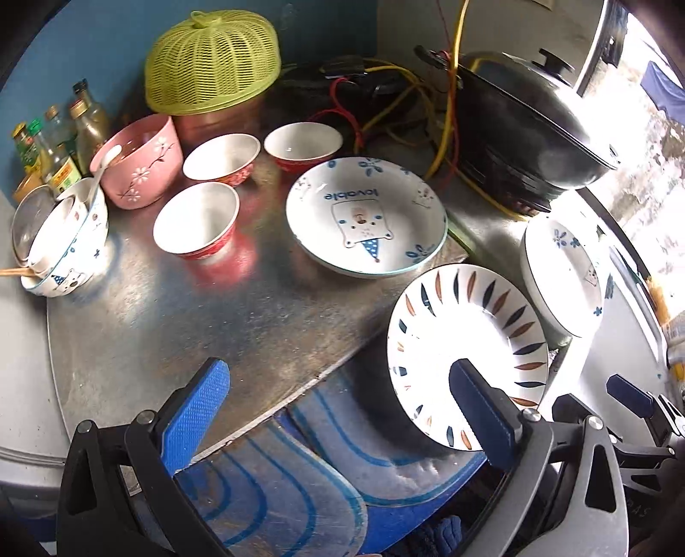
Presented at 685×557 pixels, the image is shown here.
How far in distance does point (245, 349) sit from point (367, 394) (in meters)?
0.124

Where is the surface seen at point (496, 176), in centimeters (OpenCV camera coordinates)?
(21.8, -15.3, 30.2)

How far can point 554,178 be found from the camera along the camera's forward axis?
24.1cm

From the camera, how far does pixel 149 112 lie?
0.310m

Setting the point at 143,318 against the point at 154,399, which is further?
the point at 143,318

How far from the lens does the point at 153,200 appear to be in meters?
0.315

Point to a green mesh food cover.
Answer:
[212, 64]

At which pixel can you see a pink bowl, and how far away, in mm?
[139, 160], 245 mm

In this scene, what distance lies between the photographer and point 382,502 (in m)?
0.181

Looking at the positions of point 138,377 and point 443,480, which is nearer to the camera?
point 443,480

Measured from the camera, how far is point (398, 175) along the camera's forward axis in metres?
0.324

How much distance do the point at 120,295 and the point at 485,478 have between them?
1.600 ft

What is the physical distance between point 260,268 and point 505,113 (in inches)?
13.16

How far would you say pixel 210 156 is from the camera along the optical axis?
326 mm

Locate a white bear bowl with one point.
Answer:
(64, 244)

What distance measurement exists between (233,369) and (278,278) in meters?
0.108

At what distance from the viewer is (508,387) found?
0.231 meters

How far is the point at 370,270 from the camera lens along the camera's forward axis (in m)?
0.277

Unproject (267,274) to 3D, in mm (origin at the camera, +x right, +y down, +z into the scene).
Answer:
(-81, -11, 279)

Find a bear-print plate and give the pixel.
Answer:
(366, 216)

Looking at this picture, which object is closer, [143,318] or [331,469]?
[331,469]

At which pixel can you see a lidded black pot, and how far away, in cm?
[526, 124], 19.5 cm
